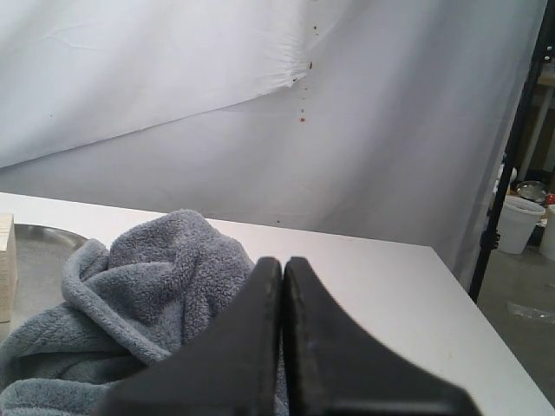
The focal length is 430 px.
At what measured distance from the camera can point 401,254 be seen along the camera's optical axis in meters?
0.689

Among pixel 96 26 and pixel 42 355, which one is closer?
pixel 42 355

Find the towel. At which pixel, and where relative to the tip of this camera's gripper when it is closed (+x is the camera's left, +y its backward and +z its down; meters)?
(140, 303), offset (0.107, -0.211, 0.053)

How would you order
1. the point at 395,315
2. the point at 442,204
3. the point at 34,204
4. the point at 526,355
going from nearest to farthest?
the point at 395,315 < the point at 34,204 < the point at 442,204 < the point at 526,355

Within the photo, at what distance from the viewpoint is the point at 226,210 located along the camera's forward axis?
1005 mm

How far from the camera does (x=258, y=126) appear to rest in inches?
36.94

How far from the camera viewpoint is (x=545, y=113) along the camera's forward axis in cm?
313.2

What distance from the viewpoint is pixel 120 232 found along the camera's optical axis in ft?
2.018

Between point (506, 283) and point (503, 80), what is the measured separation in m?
1.531

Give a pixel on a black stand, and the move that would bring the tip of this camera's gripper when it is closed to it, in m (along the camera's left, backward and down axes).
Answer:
[507, 165], offset (-0.500, -0.817, -0.088)

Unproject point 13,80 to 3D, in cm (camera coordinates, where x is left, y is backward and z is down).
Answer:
(53.4, -87.5, -22.5)

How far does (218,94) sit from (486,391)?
2.332ft

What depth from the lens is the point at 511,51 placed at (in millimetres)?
904

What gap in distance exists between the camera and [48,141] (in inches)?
36.19

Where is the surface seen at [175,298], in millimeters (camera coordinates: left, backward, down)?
(79, -334, 84)

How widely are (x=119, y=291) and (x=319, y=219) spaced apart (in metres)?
0.723

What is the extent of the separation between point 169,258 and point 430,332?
32.3 centimetres

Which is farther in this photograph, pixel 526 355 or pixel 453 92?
pixel 526 355

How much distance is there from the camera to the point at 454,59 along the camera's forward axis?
2.986 ft
